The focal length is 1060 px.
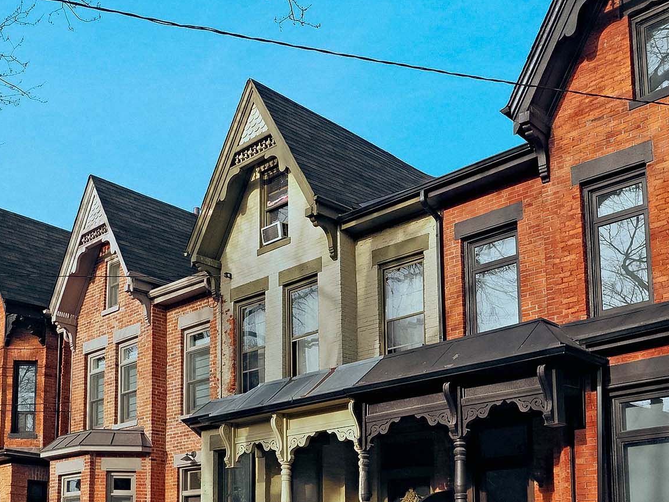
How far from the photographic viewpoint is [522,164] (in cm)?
1722

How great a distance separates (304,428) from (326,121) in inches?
338

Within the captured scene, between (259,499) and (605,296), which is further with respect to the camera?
(259,499)

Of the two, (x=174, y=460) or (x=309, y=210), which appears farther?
(x=174, y=460)

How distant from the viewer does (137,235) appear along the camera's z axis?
90.4 feet

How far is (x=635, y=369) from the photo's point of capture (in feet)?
46.6

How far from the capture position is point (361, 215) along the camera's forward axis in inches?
783

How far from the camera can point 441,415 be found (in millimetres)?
15680

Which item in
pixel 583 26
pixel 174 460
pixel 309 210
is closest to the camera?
pixel 583 26

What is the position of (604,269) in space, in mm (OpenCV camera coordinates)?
(3994, 271, 15826)

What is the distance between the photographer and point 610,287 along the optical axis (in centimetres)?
1568

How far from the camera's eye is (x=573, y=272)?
15.9 meters

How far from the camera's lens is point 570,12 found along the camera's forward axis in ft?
53.8

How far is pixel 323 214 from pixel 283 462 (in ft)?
15.5

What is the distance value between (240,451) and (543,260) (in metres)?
7.05

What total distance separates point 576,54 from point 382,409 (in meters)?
6.33

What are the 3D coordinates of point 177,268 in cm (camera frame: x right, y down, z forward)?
(-400, 45, 2699)

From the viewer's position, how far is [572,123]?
16569mm

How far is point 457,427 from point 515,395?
3.71ft

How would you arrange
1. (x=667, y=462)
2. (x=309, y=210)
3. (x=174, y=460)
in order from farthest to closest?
(x=174, y=460) → (x=309, y=210) → (x=667, y=462)

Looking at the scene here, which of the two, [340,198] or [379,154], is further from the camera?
[379,154]

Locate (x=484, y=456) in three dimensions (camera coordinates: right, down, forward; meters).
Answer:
(2.37, 3.23, 16.74)

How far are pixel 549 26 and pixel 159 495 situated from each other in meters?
14.7
